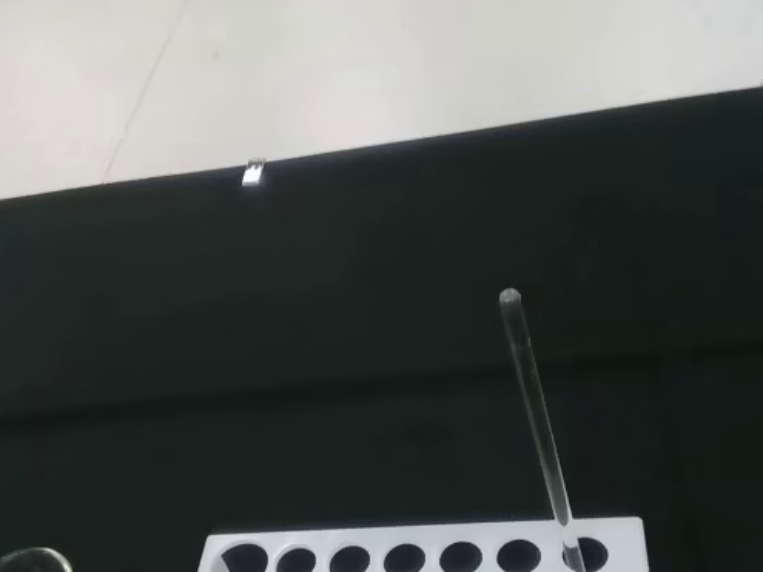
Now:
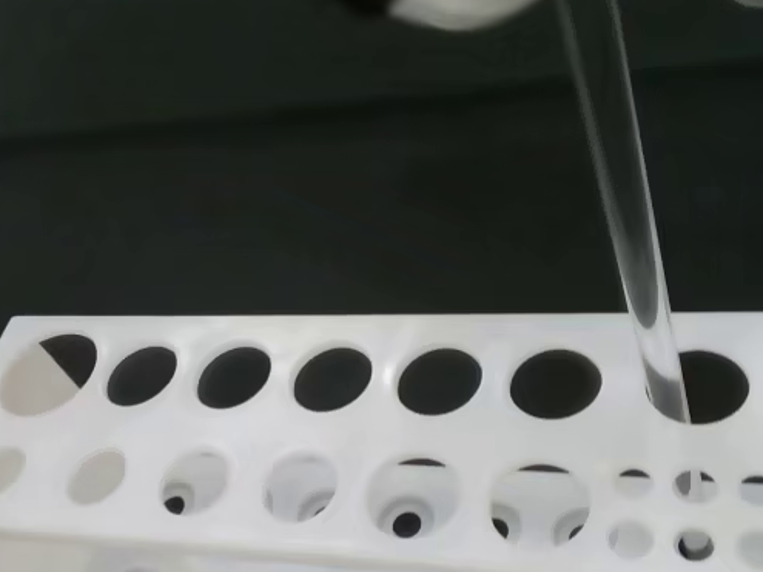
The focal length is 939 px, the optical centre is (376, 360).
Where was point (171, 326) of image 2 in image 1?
[306, 536]
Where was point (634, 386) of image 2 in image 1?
[557, 556]
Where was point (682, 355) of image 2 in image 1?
[579, 539]
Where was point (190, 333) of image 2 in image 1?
[318, 540]
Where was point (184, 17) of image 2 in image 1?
[225, 311]
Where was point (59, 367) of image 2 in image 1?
[236, 562]
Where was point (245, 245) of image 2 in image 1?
[299, 473]
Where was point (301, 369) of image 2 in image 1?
[386, 556]
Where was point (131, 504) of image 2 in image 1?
out of view
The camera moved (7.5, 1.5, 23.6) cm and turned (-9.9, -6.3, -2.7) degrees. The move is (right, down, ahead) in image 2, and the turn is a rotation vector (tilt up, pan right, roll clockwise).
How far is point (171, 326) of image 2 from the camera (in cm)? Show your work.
Match in image 1: (306, 536)
Lens distortion: small
Without the rotation = (306, 536) rotated by (9.9, 6.3, 2.7) degrees = (406, 370)
Disparity in x = 406 − 171 = 235 px
Pixels from centre = 406 − 376 = 30 px
Depth = (focal length × move right − pixels from centre × move ahead) / disparity = (939 × 7.5 − 30 × 23.6) / 235 = (7042.5 − 708) / 235 = 6334.5 / 235 = 27.0 cm
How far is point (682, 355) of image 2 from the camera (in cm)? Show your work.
Match in image 1: (579, 539)
Lens distortion: small
Without the rotation = (579, 539) rotated by (9.9, 6.3, 2.7) degrees = (680, 389)
Disparity in y = 389 − 355 = 34 px
Pixels from centre = 389 − 360 = 29 px
Depth = (focal length × move down − pixels from centre × move ahead) / disparity = (939 × 1.5 − 29 × 23.6) / 34 = (1408.5 − 684.4) / 34 = 724.1 / 34 = 21.3 cm
